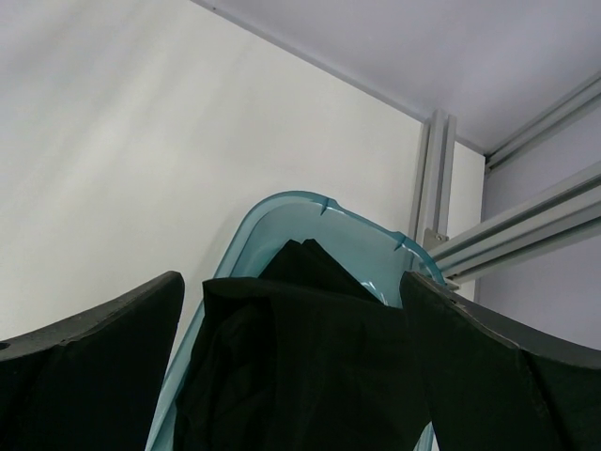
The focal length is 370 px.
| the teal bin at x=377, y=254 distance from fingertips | 31.9 centimetres |
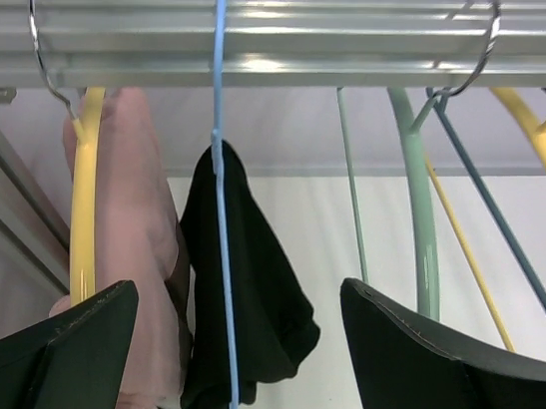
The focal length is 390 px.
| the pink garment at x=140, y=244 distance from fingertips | 16.8 centimetres |
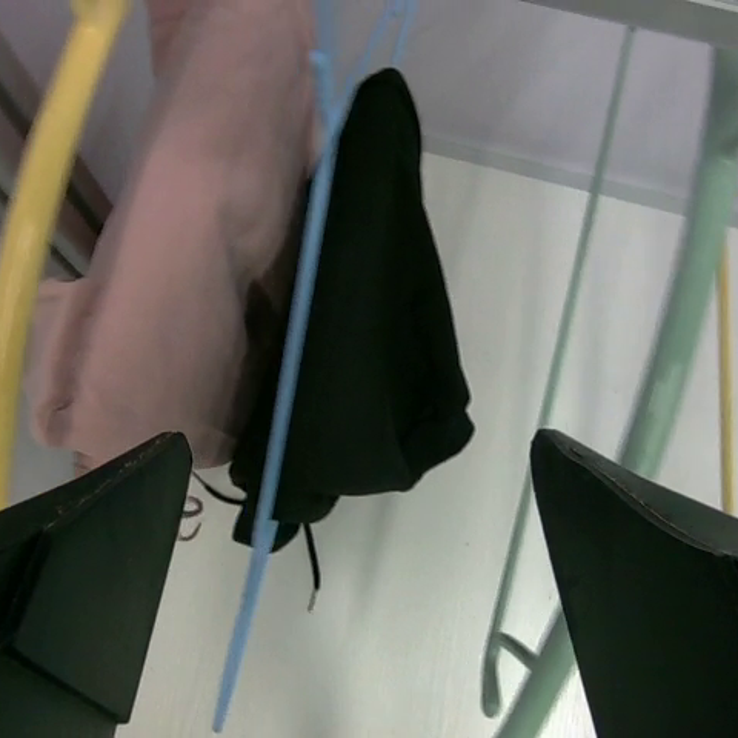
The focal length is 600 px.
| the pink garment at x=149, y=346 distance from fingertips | 13.7 centimetres |
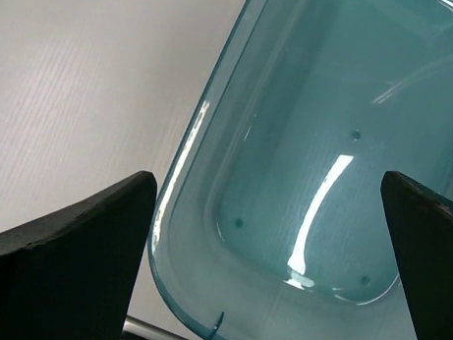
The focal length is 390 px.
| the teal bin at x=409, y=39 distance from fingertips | 26.6 centimetres |
